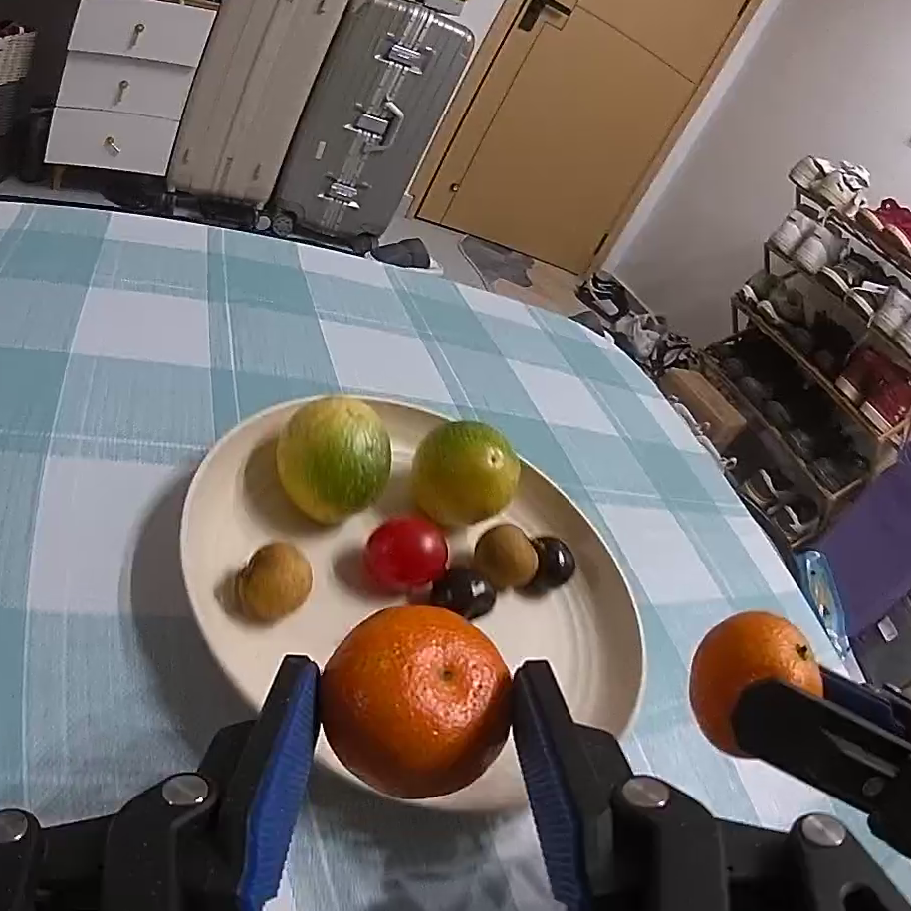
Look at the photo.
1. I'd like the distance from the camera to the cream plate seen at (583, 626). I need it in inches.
12.4 inches
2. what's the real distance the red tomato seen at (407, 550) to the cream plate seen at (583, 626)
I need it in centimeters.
11.3 centimeters
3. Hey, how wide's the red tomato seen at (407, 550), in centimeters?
3.7 centimeters
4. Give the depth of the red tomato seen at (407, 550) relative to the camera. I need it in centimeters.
26.7 centimeters
